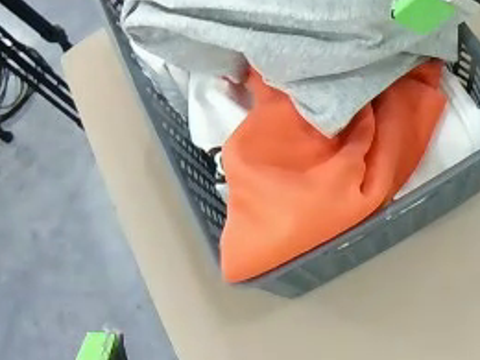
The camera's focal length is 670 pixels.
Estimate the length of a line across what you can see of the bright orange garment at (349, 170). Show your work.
Physical span ≈ 12.5 cm
Edge pixels: (227, 178), (416, 166)
Span in the image = √((416 − 227)² + (178 − 166)²) = 189 px
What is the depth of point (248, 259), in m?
0.381
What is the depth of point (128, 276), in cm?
146.8
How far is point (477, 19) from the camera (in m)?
0.582
